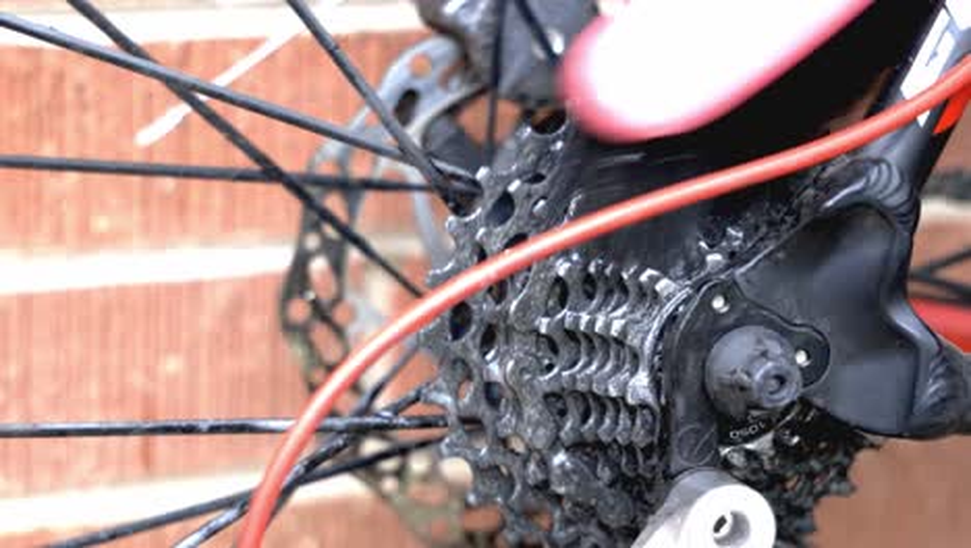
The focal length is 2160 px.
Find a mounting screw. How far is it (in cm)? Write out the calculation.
Pixel: (752, 372)
Edges: (706, 378), (808, 358)
Size in the image = √((808 − 706)² + (378 − 358)²) = 104 px
Actual size ≈ 1.9 cm
Depth = focal length × actual size / size in the image = 2160 × 1.9 / 104 = 39.5 cm
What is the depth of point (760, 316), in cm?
40.6
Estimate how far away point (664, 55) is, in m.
0.40
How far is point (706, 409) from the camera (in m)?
0.41
